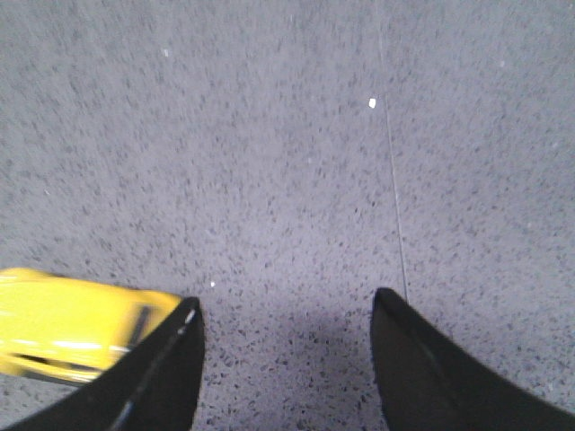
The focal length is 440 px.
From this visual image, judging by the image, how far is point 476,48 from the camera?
340 mm

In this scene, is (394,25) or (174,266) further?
(394,25)

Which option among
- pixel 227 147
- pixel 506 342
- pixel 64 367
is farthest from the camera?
pixel 227 147

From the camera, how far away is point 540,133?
0.989ft

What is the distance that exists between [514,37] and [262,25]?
0.196 m

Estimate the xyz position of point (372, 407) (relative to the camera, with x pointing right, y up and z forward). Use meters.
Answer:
(0.041, -0.096, 0.211)

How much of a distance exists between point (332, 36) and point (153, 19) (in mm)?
137

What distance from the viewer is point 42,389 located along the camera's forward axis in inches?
8.24

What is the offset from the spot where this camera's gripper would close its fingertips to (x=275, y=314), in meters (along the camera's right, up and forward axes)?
(-0.008, -0.025, 0.114)

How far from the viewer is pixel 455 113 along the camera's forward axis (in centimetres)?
30.6

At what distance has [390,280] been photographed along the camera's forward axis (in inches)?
9.59

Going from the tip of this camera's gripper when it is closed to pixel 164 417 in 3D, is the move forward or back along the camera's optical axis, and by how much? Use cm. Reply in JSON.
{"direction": "back", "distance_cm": 3.6}

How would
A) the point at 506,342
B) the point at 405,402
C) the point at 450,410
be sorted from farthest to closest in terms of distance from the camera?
the point at 506,342
the point at 405,402
the point at 450,410

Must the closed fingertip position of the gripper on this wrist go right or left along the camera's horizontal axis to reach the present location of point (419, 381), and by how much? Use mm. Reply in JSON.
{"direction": "right", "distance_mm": 21}

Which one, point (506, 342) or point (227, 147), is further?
point (227, 147)

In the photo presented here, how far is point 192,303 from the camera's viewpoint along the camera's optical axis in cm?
10.9

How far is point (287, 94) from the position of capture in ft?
1.008

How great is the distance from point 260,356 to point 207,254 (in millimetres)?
63

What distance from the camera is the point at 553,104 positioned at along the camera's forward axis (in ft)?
1.034

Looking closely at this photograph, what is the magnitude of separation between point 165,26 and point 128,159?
0.121 metres

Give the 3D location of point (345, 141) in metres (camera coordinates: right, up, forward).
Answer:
(0.040, 0.042, 0.289)

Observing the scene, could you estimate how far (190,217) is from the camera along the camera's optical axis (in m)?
0.256

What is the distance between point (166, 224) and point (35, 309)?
0.077 meters

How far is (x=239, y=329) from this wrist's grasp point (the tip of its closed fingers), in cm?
11.7

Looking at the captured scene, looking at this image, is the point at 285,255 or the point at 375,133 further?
the point at 375,133

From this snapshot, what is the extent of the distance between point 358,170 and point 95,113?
6.84 inches

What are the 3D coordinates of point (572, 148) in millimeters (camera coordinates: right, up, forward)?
(191, 37, 296)
